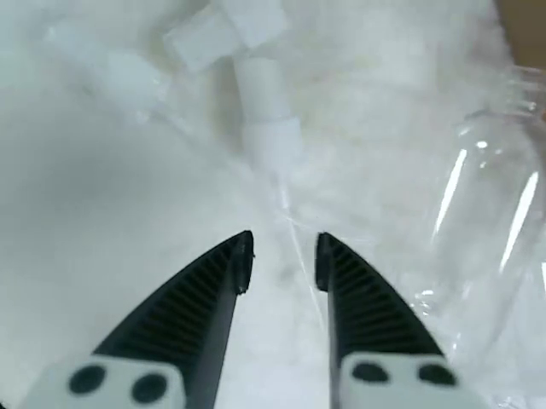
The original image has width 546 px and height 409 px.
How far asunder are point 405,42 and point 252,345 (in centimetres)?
14.8

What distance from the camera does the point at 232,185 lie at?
163 millimetres

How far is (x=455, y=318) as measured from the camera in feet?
0.618

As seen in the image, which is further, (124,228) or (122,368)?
(124,228)

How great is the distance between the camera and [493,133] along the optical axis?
0.550ft

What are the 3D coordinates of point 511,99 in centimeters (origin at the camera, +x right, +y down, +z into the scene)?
(9.9, -4.5, 16.5)

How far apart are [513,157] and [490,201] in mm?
21

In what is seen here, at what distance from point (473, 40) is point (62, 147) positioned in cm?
17.2

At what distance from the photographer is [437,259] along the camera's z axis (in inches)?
7.04

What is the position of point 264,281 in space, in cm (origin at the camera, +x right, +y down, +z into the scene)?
(-0.7, 3.5, 17.5)

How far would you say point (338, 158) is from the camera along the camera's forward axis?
0.165m

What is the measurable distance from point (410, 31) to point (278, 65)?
5.6 centimetres

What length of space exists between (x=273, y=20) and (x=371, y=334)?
0.119 m

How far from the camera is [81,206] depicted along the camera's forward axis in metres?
0.160

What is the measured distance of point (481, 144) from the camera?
0.169 meters

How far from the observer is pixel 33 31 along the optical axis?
0.471ft

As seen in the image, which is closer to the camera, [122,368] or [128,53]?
[122,368]

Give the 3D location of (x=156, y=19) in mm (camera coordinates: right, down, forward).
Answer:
(-46, -70, 145)

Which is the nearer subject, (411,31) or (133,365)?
(133,365)

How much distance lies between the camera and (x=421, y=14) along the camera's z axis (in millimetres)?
156

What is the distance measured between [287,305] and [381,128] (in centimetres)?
8.9
